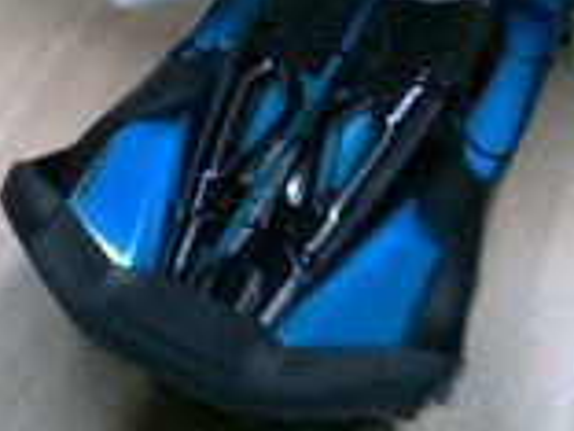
Input: What's the camera-distance offset of the surface at (12, 244) beyond the surface at (104, 189)?
Output: 1.1 inches, approximately.
Input: Compared with the surface at (137, 112), is the surface at (329, 399) closer to the camera? Yes or no?
Output: Yes
Input: Is the surface at (126, 156) nearer than 2 inches to the camera or not? Yes or no?
Output: No
Input: Is it more than 7 inches from the camera to the surface at (119, 226)? Yes or no?
Output: No
Input: What's the camera's distance to the surface at (123, 233)?
Output: Somewhere near 4.5 inches.
